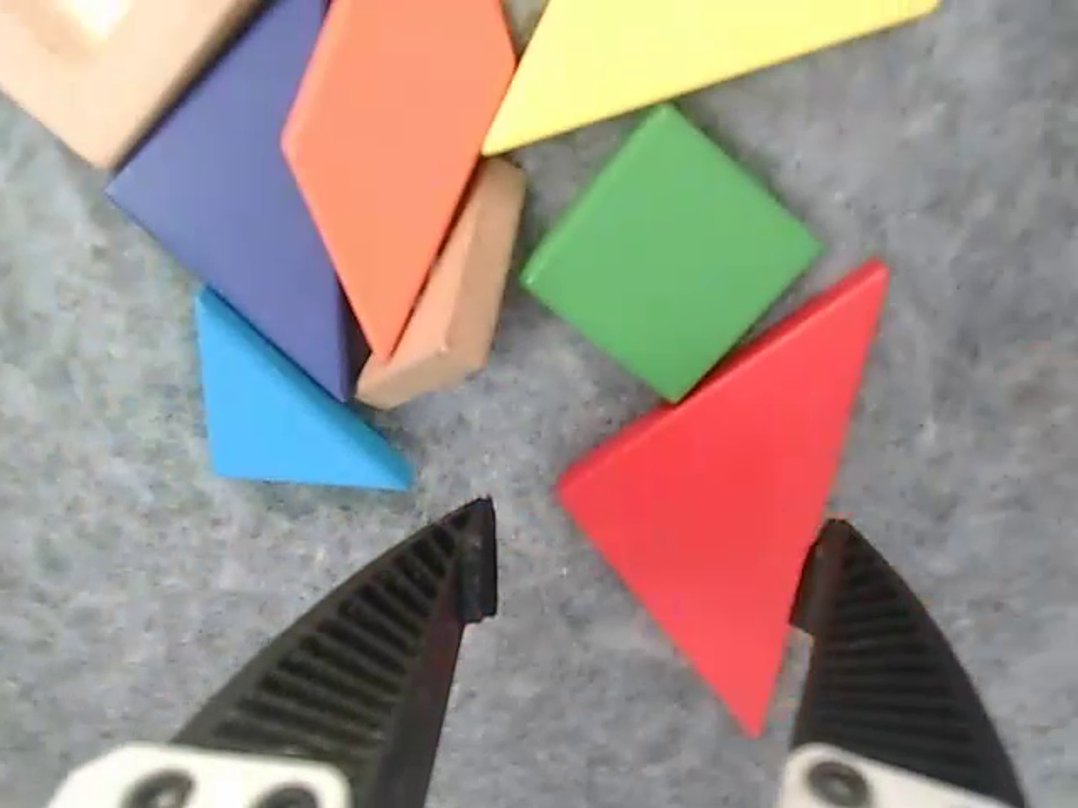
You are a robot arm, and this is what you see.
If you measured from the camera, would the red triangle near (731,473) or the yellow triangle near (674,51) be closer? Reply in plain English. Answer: From the camera's viewpoint, the closer of the red triangle near (731,473) and the yellow triangle near (674,51) is the yellow triangle.
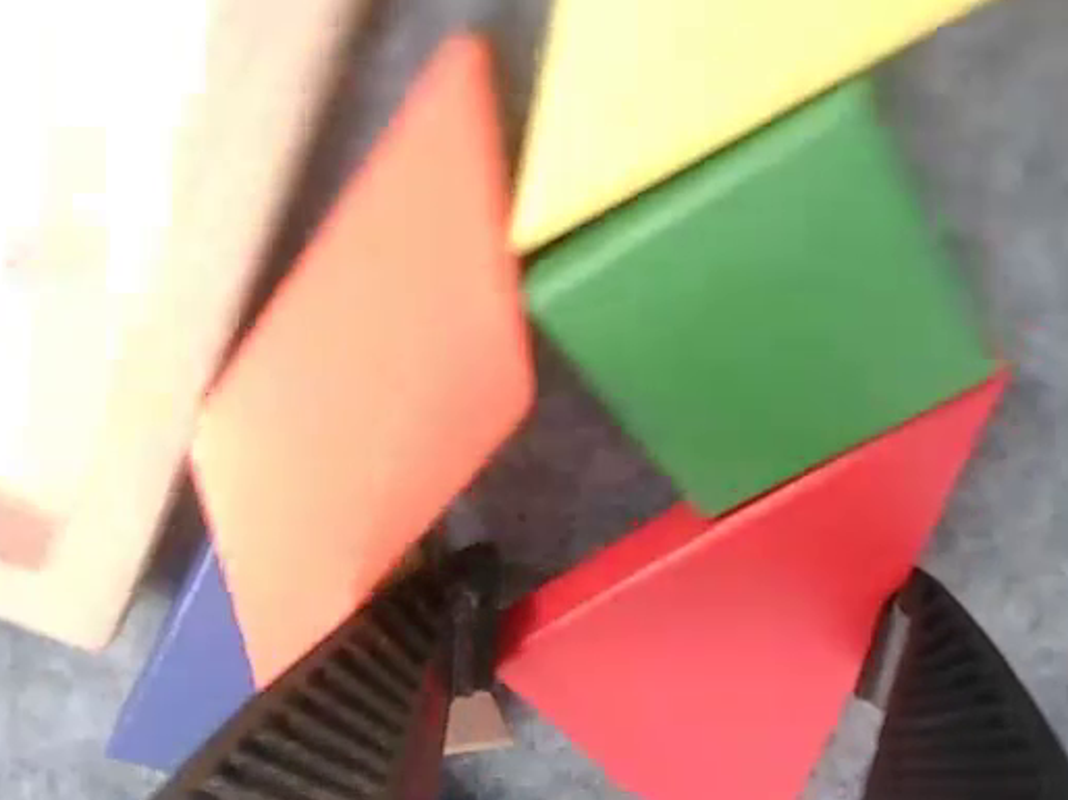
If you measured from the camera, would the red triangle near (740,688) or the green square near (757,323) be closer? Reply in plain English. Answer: From the camera's viewpoint, the closer of the red triangle near (740,688) and the green square near (757,323) is the green square.
